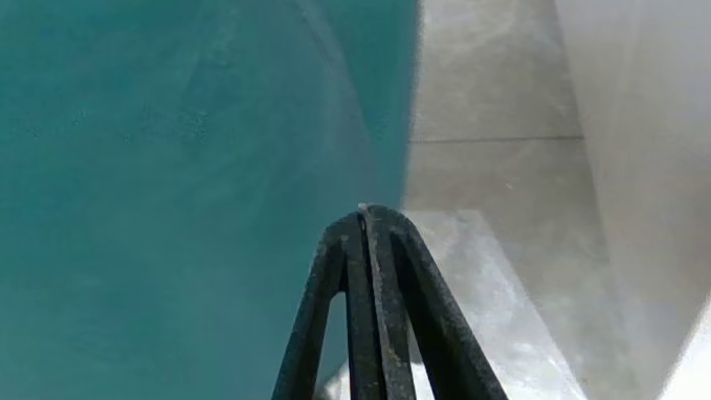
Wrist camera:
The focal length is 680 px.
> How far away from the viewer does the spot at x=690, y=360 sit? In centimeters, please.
around 64.2 cm
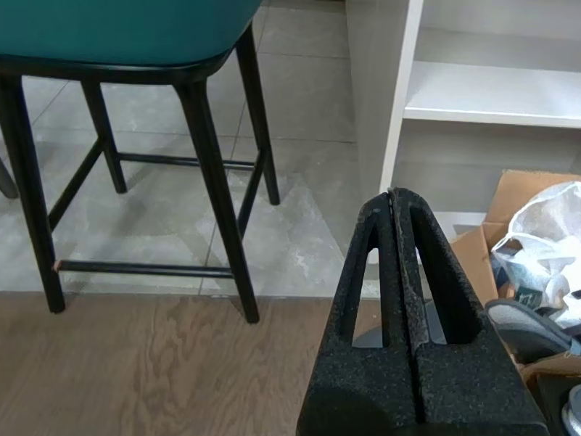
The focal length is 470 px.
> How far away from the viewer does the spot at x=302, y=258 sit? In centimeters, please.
around 112.4 cm
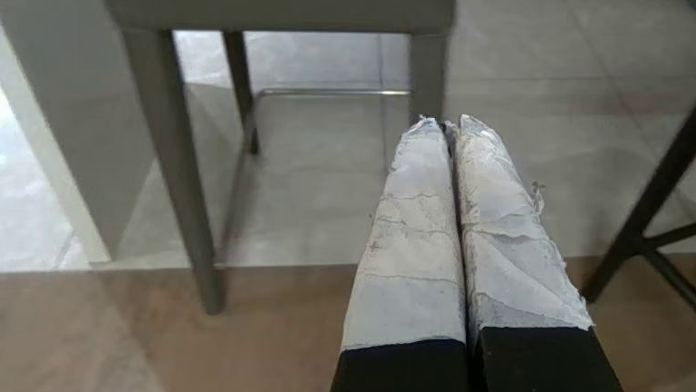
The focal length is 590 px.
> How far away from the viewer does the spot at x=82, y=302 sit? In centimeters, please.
around 108.4 cm
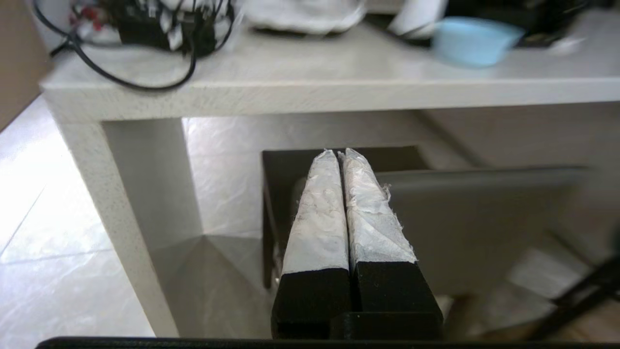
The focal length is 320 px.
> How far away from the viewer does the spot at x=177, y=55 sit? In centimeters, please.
around 40.2 cm
